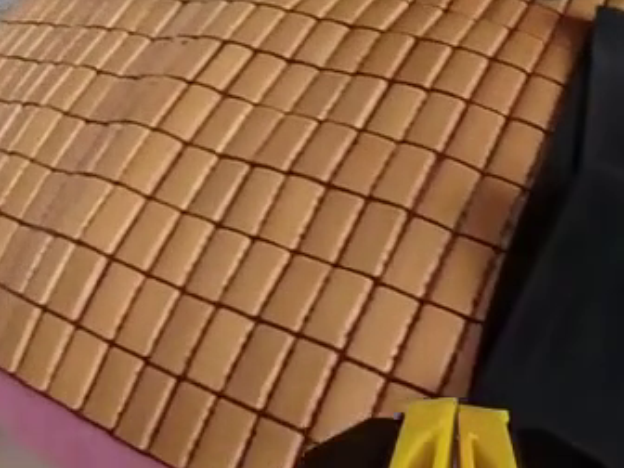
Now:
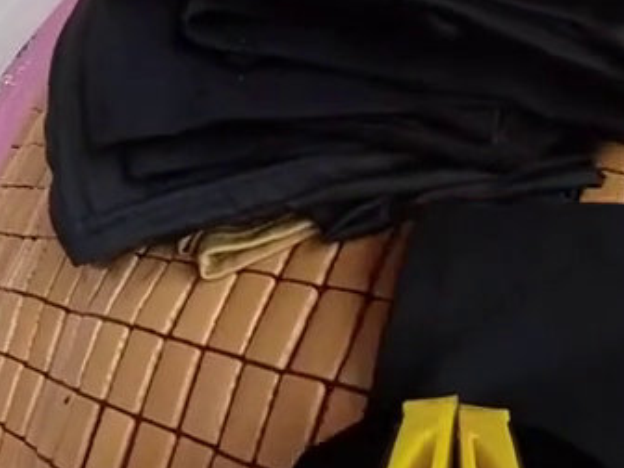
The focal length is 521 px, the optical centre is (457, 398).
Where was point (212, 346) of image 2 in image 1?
[326, 18]
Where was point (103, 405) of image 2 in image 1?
[221, 44]
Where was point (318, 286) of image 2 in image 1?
[407, 2]
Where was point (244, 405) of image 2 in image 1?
[348, 46]
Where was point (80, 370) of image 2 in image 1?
[201, 27]
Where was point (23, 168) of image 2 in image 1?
out of view
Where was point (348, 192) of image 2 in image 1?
out of view
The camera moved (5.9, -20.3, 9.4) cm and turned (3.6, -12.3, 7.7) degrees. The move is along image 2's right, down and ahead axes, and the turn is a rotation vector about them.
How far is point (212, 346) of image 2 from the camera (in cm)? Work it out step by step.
Same point in image 1: (326, 18)
Lens distortion: too large to triangulate
Depth by eye ≈ 22.7 cm
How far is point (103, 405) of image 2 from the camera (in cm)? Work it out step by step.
Same point in image 1: (221, 44)
Lens distortion: too large to triangulate
Depth by eye ≈ 23.1 cm
